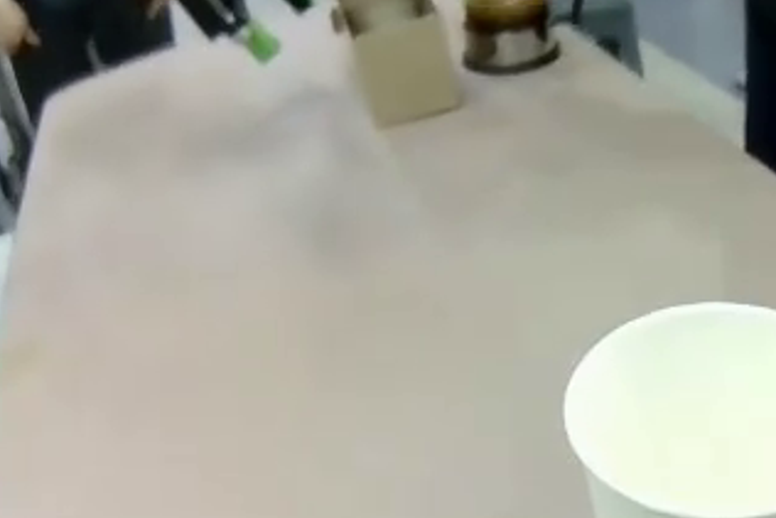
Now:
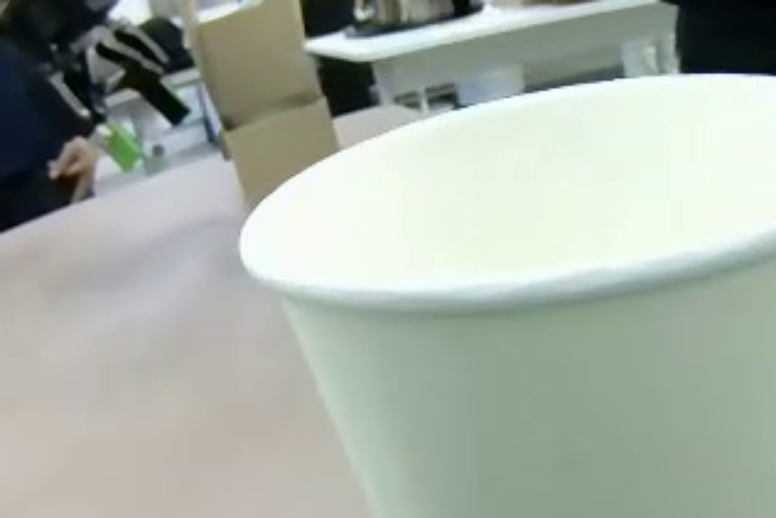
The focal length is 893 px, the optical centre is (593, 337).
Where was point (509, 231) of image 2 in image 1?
[650, 370]
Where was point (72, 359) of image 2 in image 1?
[223, 232]
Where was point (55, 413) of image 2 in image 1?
[220, 287]
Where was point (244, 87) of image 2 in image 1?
out of view
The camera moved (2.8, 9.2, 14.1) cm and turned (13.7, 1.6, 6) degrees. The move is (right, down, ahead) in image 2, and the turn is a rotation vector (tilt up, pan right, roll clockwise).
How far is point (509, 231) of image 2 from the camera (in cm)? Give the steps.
Same point in image 1: (650, 370)
Lens distortion: small
With the camera's turn undone = (650, 370) rotated by (-13.7, -1.6, -6) degrees = (641, 584)
Parallax in y = 584 - 231 = 353 px
Pixels from centre = 584 - 337 = 247 px
Depth = (focal length × move down - pixels from centre × move ahead) / parallax = (893 × 9.2 - 247 × 14.1) / 353 = (8215.6 - 3482.7) / 353 = 4732.9 / 353 = 13.4 cm
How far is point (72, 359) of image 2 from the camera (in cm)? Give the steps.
Same point in image 1: (223, 232)
Lens distortion: too large to triangulate
Depth ≈ 51.2 cm
